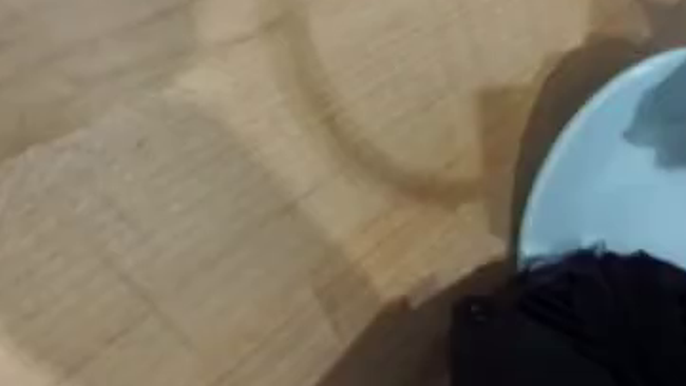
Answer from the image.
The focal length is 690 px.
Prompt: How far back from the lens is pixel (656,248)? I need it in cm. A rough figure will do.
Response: 19 centimeters

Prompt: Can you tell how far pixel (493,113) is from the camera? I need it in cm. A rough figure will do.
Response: 18 centimeters

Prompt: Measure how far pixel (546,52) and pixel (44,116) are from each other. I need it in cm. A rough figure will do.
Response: 14 centimeters

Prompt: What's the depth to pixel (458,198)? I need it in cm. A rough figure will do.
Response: 17 centimeters

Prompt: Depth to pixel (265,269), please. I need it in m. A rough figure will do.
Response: 0.13 meters

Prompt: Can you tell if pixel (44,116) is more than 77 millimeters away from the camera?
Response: yes

